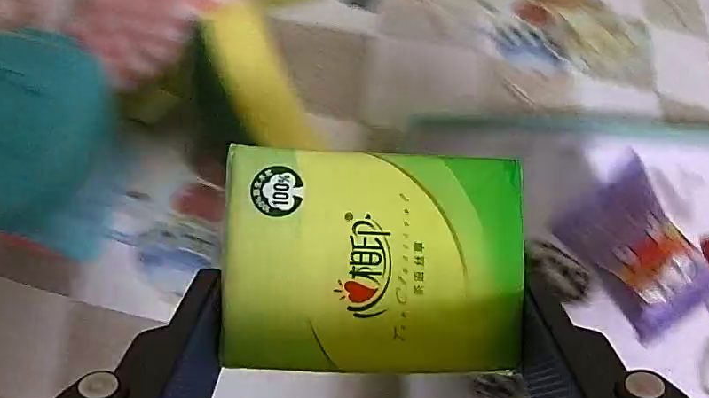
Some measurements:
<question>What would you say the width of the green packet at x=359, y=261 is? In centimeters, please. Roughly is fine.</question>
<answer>around 6 centimeters</answer>
